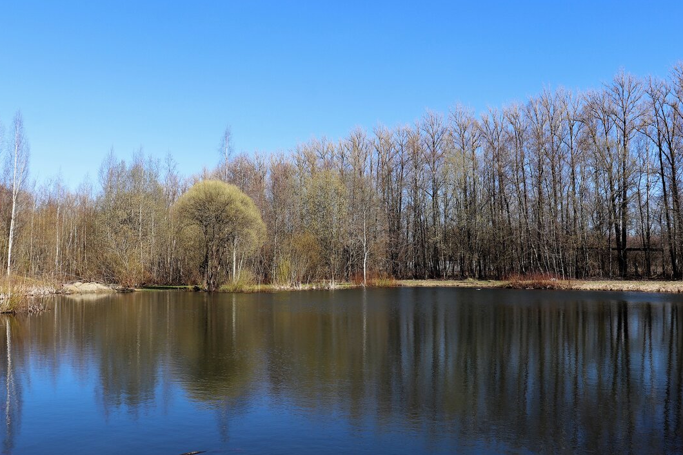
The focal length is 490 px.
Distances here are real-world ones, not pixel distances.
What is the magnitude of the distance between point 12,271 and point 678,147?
45.9m

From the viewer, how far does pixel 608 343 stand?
45.6ft

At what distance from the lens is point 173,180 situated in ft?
184

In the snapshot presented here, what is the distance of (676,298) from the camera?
26.7m

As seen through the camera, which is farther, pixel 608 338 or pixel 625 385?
pixel 608 338

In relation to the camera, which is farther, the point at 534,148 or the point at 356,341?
the point at 534,148

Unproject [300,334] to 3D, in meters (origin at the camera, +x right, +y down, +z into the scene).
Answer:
(-1.28, 3.36, 15.52)

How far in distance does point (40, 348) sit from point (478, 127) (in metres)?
41.9

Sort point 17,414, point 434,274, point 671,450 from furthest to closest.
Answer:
point 434,274
point 17,414
point 671,450

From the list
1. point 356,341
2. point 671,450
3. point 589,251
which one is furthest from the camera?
point 589,251

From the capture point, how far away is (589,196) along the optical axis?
4066 cm

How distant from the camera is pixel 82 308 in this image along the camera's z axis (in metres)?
23.0

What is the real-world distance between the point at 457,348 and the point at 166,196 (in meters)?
46.2

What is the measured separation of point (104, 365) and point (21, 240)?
28.2 meters

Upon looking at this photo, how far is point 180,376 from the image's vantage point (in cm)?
1023

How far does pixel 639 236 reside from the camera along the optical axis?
42.1 metres

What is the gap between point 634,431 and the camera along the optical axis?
7268 mm

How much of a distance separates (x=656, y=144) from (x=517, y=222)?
11944mm

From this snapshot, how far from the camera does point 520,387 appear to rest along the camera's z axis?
31.1 ft

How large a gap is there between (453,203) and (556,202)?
895 centimetres

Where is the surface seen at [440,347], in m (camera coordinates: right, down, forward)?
(2.65, 3.23, 13.35)

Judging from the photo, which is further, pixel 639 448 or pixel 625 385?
pixel 625 385

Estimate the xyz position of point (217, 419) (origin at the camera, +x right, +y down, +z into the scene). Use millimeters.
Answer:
(-1952, 3007, 7678)
